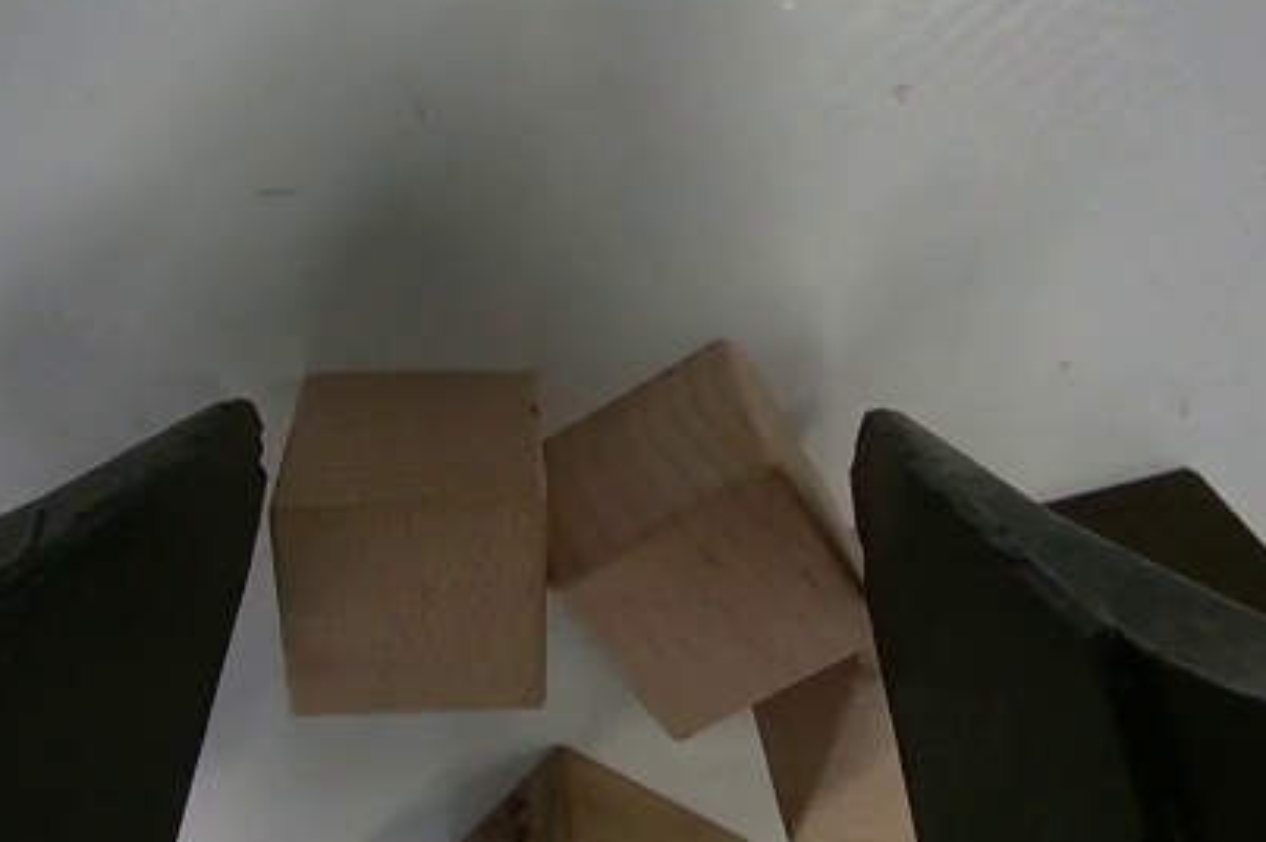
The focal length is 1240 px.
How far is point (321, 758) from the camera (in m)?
0.185
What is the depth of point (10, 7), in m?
0.135
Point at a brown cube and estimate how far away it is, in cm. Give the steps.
Position in the image: (702, 560)
Opposite edges: (614, 404), (779, 690)
Size in the image = √((779 - 614)² + (690 - 404)²) = 330 px
True size ≈ 4.0 cm
Depth = focal length × true size / size in the image = 1240 × 4.0 / 330 = 15.0 cm
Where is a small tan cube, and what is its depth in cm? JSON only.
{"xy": [406, 504], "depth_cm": 13.2}
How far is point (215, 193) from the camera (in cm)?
14.6
